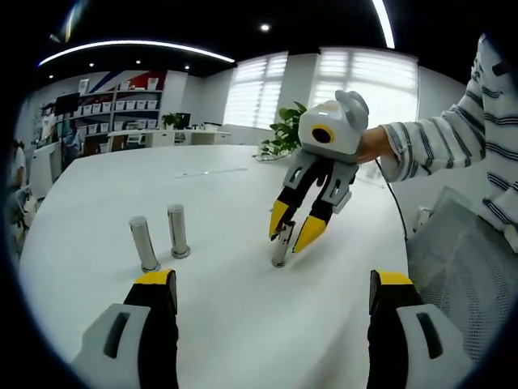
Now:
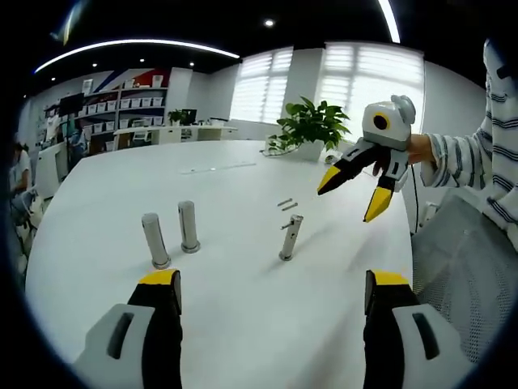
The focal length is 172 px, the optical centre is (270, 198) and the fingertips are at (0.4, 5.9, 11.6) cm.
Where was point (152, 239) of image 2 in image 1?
[140, 244]
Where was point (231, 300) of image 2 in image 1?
[223, 306]
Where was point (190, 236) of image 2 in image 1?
[180, 241]
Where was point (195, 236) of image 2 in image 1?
[185, 241]
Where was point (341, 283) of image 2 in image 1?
[336, 289]
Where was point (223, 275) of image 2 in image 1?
[214, 281]
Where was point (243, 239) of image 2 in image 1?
[234, 244]
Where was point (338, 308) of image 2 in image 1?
[335, 314]
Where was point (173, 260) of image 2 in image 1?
[163, 265]
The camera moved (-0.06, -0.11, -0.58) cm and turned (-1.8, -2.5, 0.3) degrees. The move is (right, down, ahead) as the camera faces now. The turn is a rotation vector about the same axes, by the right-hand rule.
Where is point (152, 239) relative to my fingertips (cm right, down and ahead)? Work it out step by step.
Same point in image 1: (140, 244)
Lens distortion: too large to triangulate
Depth ≈ 14.4 cm
Right of the camera ≈ -12.3 cm
Down from the camera ≈ 4.3 cm
From the fingertips = (right, down, depth) - fingertips = (-12.3, 4.3, 14.4) - (0.4, 5.9, 11.6) = (-12.7, -1.6, 2.8) cm
Is that point where the fingertips would close? no
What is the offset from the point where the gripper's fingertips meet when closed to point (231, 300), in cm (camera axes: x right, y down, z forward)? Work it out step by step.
Same point in image 1: (223, 306)
Lens distortion: too large to triangulate
Depth ≈ 14.8 cm
Right of the camera ≈ -3.9 cm
Down from the camera ≈ 10.3 cm
From the fingertips = (right, down, depth) - fingertips = (-3.9, 10.3, 14.8) - (0.4, 5.9, 11.6) = (-4.3, 4.4, 3.2) cm
Is that point where the fingertips would close? no
